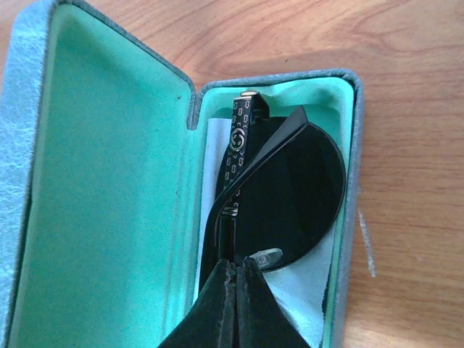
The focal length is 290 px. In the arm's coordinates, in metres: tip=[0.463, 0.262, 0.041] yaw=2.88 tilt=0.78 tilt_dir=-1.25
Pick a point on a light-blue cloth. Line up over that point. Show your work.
Light-blue cloth: at (297, 286)
Where the gripper would land: (267, 258)
Error right in the image ≈ 0.016 m
Error up in the image ≈ -0.007 m
Image right, in the arm's axes = (cos(yaw), sin(yaw)) = (cos(2.88), sin(2.88)) = (-0.966, 0.259)
Image up, in the arm's axes = (-sin(yaw), cos(yaw)) = (-0.259, -0.966)
Move = error right × image right + error up × image up = 0.016 × (-0.966, 0.259) + (-0.007) × (-0.259, -0.966) = (-0.014, 0.011) m
Target = tip + move = (0.463, 0.262) + (-0.014, 0.011) = (0.449, 0.273) m
Length of the move = √((-0.014)² + 0.011²) = 0.018 m
Already lined up (within 0.02 m)? 0.018 < 0.02, so yes
